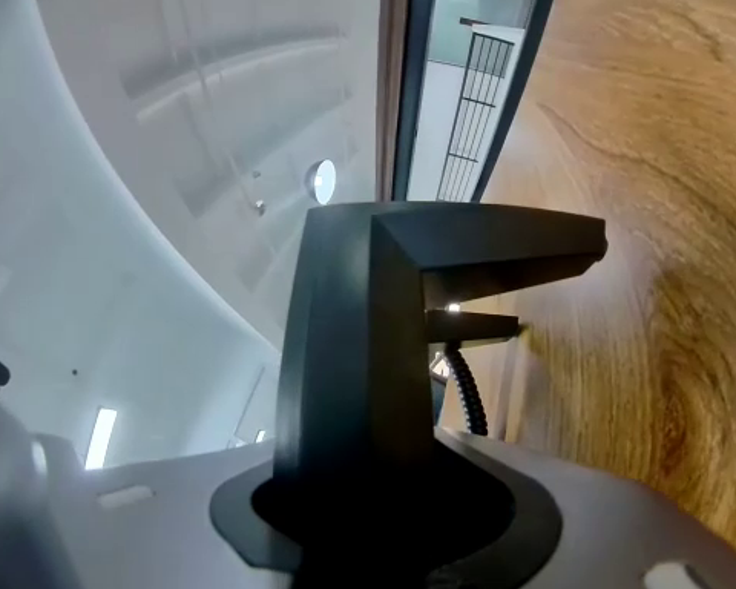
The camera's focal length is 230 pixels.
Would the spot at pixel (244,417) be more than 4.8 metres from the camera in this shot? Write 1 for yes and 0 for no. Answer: 0
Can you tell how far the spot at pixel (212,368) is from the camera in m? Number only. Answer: 2.39
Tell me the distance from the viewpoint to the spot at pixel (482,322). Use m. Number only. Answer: 0.15
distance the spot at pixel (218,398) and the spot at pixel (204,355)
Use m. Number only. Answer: 0.53
